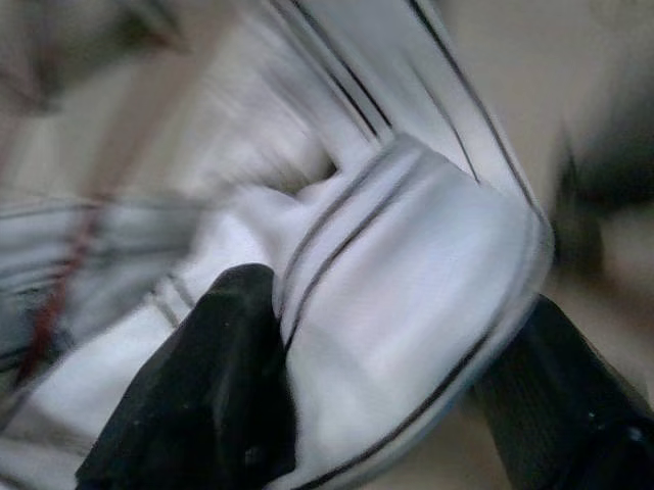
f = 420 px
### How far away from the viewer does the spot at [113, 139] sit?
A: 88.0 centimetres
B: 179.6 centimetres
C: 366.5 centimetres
A

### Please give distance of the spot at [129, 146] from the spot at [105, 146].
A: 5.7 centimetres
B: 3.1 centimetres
A

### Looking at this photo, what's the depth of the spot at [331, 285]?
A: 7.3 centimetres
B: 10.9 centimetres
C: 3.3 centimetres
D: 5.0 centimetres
A

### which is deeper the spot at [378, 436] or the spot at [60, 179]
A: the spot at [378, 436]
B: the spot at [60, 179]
B

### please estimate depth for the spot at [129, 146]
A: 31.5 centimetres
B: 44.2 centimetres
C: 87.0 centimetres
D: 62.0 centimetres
C

